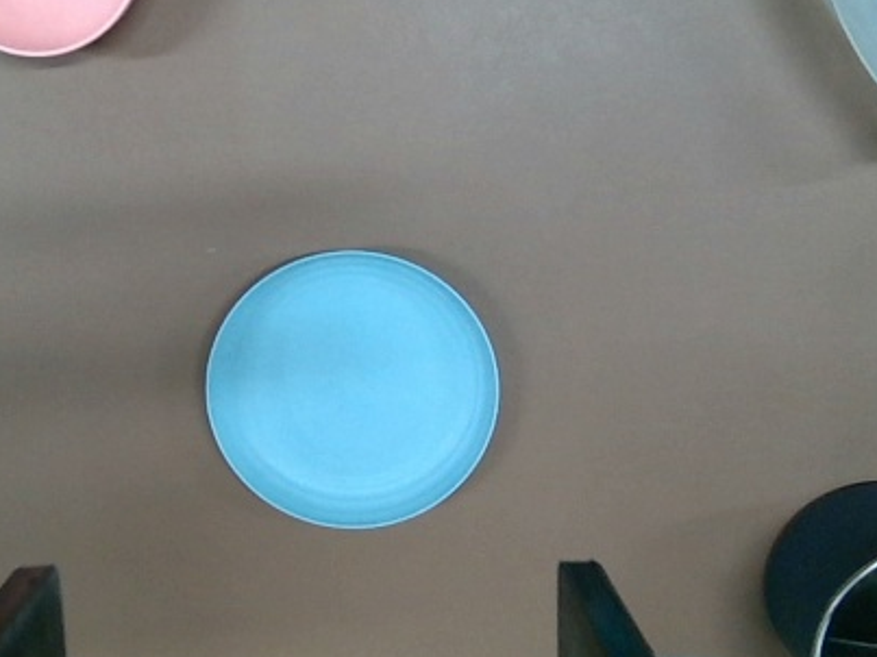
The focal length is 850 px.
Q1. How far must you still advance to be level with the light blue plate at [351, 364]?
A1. 422mm along the approach axis.

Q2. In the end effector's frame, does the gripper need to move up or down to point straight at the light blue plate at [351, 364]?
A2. You'd move down.

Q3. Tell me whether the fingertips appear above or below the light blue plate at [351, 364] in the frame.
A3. The fingertips appear below the light blue plate at [351, 364] in the frame.

